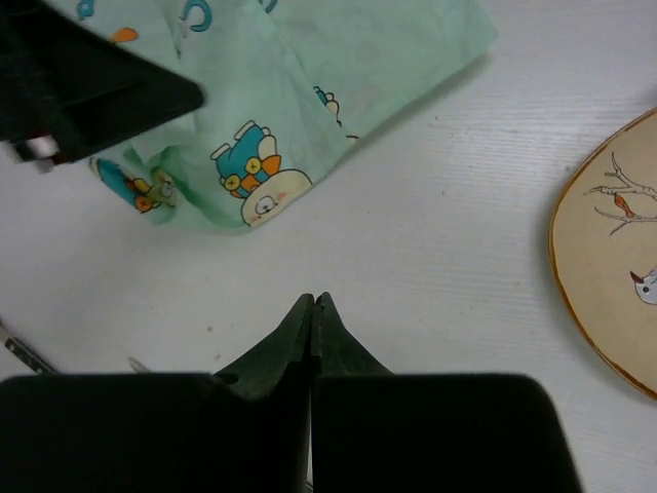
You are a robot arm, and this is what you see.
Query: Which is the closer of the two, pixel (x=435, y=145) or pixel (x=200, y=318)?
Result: pixel (x=435, y=145)
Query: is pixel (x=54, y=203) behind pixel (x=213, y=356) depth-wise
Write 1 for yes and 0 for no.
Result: 1
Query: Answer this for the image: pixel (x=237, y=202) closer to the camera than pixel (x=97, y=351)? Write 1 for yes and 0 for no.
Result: 1
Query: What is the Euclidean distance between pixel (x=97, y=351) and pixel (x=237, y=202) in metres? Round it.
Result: 0.22
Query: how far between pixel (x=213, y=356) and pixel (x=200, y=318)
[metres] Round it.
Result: 0.04
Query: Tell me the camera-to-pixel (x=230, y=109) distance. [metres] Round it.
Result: 0.37
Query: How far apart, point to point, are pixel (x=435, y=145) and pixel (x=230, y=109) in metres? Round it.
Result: 0.19
